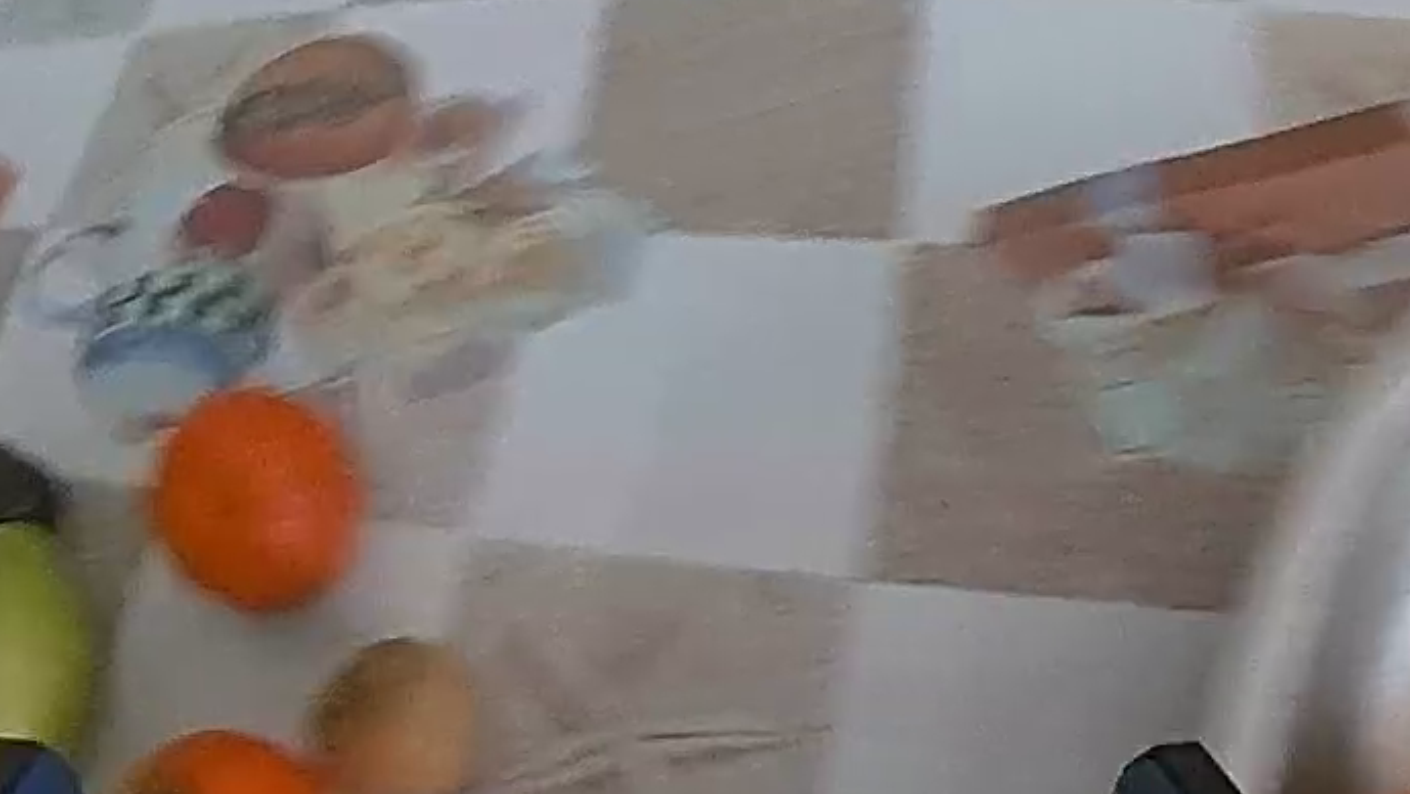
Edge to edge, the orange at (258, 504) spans thirty-six millimetres.
